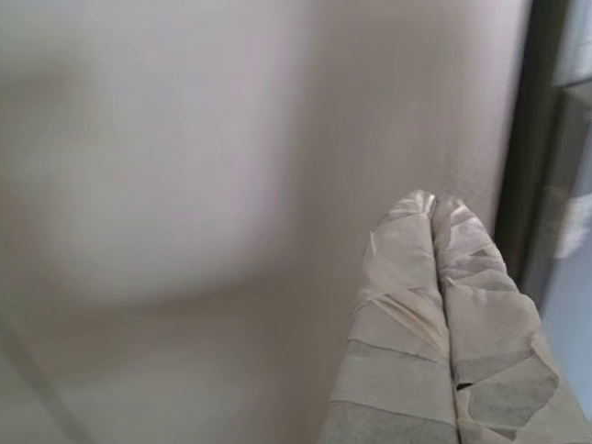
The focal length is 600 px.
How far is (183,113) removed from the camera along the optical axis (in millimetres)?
492

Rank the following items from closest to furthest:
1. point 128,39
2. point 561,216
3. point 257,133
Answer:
point 128,39
point 257,133
point 561,216

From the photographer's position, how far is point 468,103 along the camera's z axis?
0.589 m

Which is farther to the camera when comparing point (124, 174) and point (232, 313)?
point (232, 313)

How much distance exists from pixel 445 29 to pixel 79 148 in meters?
0.316

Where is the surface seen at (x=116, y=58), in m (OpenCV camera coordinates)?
(-0.124, -0.114, 0.448)

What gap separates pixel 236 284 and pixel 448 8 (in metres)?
0.335

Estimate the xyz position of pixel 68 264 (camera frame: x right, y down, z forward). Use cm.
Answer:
(-19.3, 3.7, 54.7)

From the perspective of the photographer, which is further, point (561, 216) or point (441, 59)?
point (561, 216)

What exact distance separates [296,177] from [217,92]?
11.9cm

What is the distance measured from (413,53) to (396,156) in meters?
0.108

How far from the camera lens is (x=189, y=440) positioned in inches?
30.85

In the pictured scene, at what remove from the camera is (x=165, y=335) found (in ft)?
2.117

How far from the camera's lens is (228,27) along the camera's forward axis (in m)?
0.459

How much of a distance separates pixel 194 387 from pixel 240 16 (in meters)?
0.435

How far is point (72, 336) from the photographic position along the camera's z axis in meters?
0.602

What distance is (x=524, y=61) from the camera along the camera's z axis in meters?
0.607

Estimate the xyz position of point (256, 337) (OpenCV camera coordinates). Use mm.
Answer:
(-46, 131, 700)

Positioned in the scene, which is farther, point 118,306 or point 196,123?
point 118,306

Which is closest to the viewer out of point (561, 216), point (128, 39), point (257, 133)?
point (128, 39)

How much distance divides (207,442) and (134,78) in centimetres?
51.8

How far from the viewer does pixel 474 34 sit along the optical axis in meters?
0.539

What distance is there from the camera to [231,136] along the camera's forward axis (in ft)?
1.710
